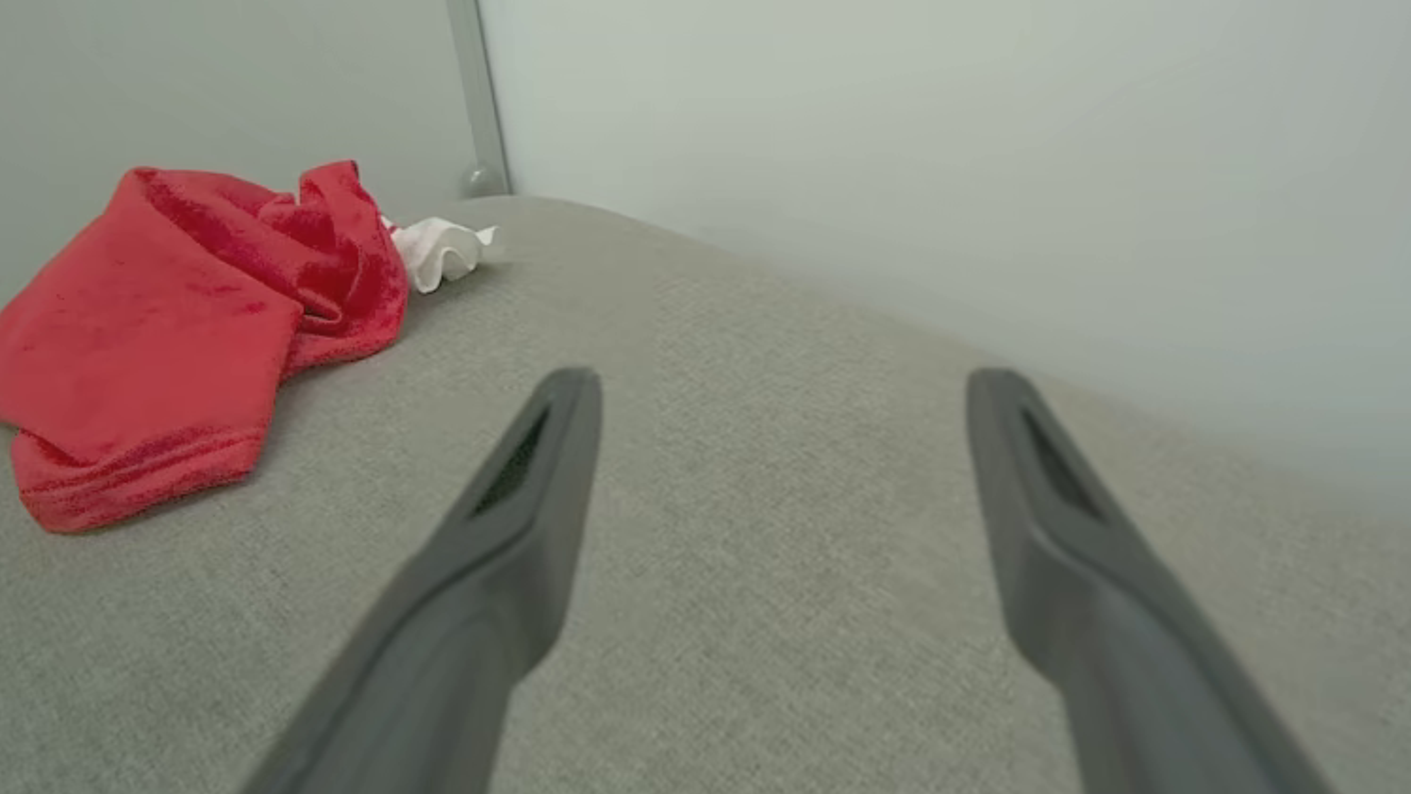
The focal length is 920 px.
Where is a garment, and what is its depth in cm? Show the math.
Location: (223, 287)
Edges: (18, 477), (356, 170)
Size in pixels = sqrt((356 - 18)^2 + (477 - 170)^2) = 457 px
Real size ≈ 19.1 cm
Distance = focal length * real size / size in pixels = 920 * 19.1 / 457 = 38.5 cm
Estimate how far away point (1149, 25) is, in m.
0.493
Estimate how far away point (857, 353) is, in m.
0.439
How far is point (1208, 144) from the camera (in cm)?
49.5
